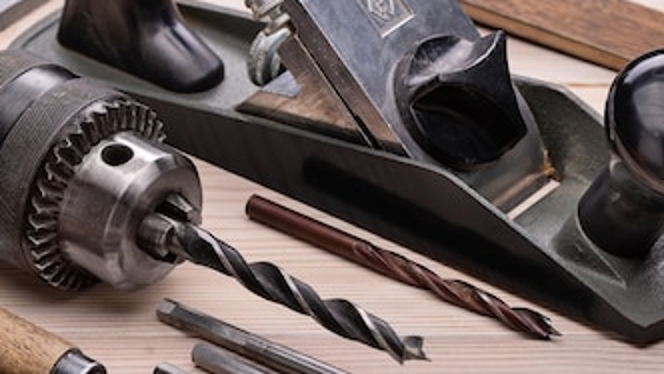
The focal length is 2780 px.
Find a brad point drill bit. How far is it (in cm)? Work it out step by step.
Pixel: (399, 269)
Opposite edges: (247, 205), (559, 333)
Span in the image = sqrt((559 - 247)**2 + (333 - 205)**2) = 337 px
Real span ~ 9.8 cm
Depth = focal length * real span / span in the image = 2780 * 9.8 / 337 = 80.8 cm
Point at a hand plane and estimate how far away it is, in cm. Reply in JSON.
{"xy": [441, 125], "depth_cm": 80.7}
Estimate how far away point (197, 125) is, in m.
0.850
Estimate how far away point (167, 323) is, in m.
0.792
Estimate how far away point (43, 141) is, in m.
0.763
